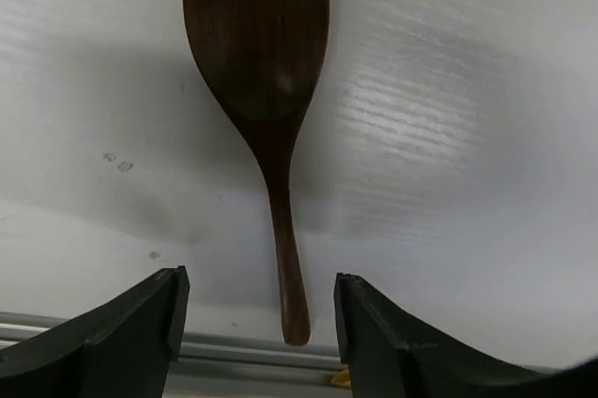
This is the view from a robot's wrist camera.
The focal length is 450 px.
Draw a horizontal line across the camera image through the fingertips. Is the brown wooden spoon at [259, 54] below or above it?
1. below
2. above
2
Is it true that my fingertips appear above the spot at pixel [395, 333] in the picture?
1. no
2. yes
2
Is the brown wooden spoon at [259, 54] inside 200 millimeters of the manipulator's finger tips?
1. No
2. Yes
2
